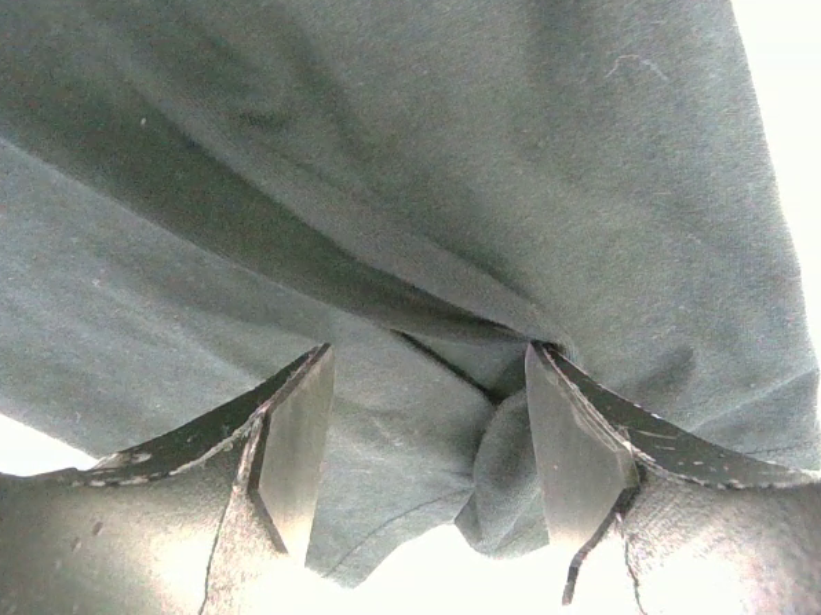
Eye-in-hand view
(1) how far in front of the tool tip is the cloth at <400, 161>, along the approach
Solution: Approx. 0.7 inches.
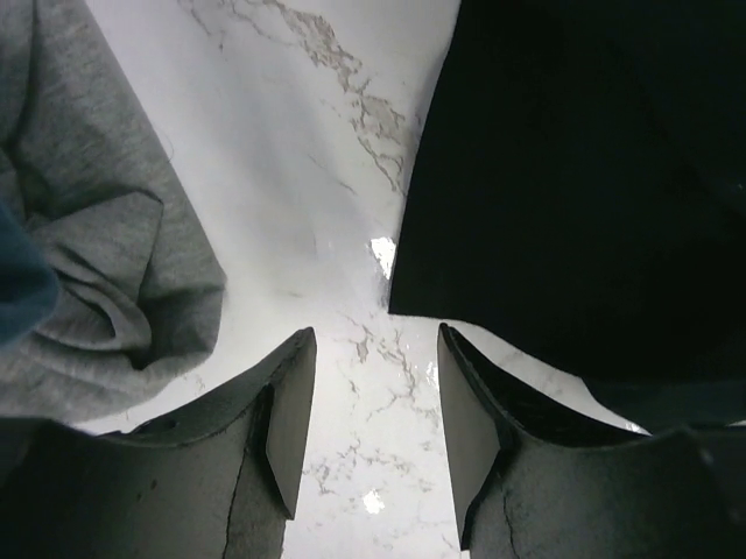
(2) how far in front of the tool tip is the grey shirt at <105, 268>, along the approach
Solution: Approx. 0.8 inches.
